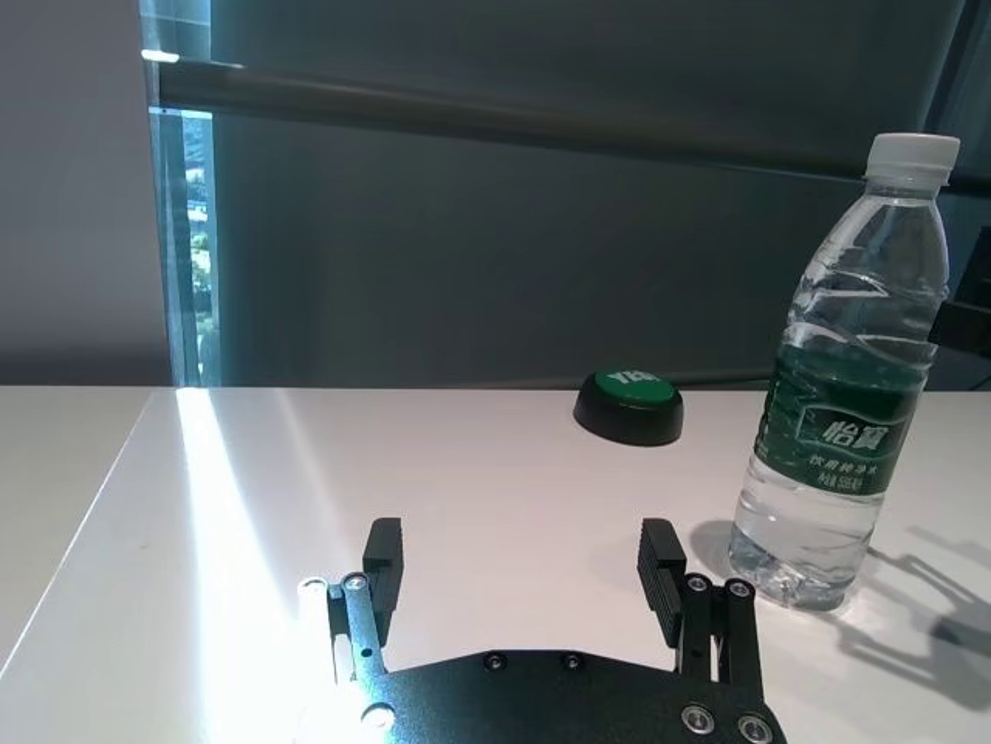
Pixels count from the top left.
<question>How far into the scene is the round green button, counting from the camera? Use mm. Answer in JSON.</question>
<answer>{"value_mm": 462}</answer>
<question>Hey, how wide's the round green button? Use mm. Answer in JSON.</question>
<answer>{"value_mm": 83}</answer>
